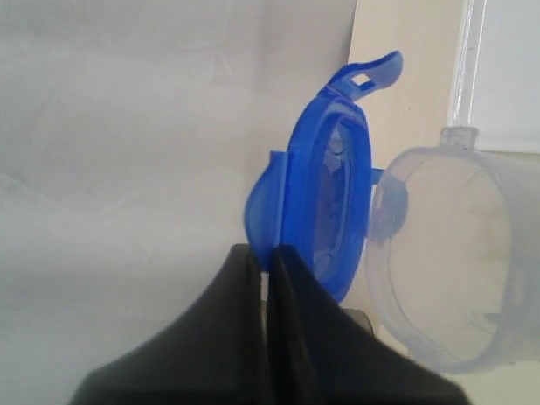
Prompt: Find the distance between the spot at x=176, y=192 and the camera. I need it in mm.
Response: 557mm

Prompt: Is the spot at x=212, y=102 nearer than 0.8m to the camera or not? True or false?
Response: True

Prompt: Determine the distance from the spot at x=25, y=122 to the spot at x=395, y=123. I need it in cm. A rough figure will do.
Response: 42cm

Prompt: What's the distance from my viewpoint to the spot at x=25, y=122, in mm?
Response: 502mm

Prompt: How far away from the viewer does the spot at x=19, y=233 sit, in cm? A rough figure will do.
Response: 52cm

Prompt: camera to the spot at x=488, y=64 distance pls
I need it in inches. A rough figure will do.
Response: 13in

